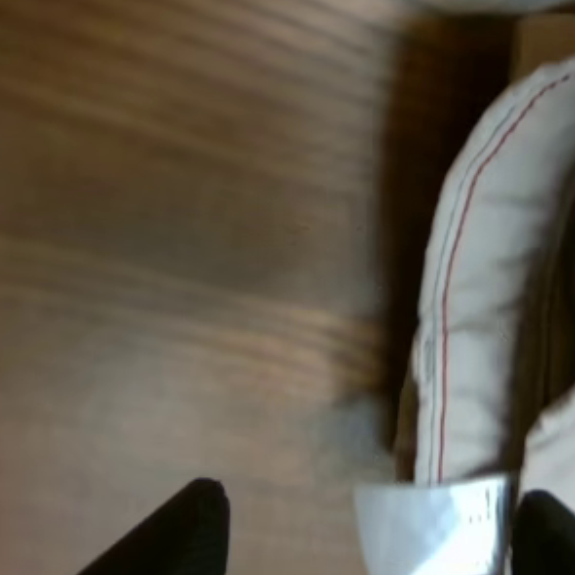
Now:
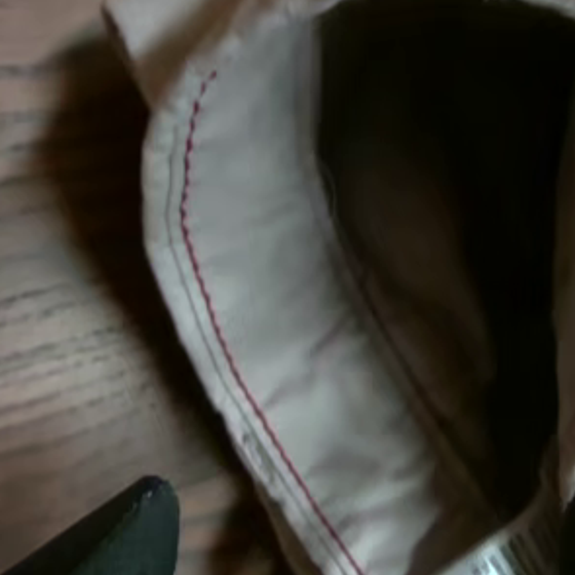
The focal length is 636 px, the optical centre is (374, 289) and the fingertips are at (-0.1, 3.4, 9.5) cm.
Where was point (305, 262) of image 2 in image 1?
[529, 247]
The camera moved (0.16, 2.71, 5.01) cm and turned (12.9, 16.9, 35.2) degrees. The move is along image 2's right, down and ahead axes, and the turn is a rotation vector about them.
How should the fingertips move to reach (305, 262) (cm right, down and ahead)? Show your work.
Same point in image 1: (529, 247)
Lens distortion: small
Corrected for the turn = (529, 247) rotated by (-12.9, -16.9, -35.2) degrees = (341, 358)
Disparity in y = 358 − 262 = 96 px
Pixels from centre = 358 − 289 = 69 px
Depth = (focal length × move down − pixels from centre × move ahead) ÷ disparity = (636 × 2.71 − 69 × 5.01) ÷ 96 = (1723.56 − 345.69) ÷ 96 = 1377.87 ÷ 96 = 14.4 cm
Right of the camera = (x − centre x) × depth ÷ focal length = (305 − 374) × 14.4 ÷ 636 = -1.6 cm
Down from the camera = (y − centre y) × depth ÷ focal length = (262 − 289) × 14.4 ÷ 636 = -0.6 cm
From the fingertips = (right, down, depth) − fingertips = (-1.6, -0.6, 14.4) − (-0.1, 3.4, 9.5) = (-1.5, -4.0, 4.9) cm
Between the fingers? no
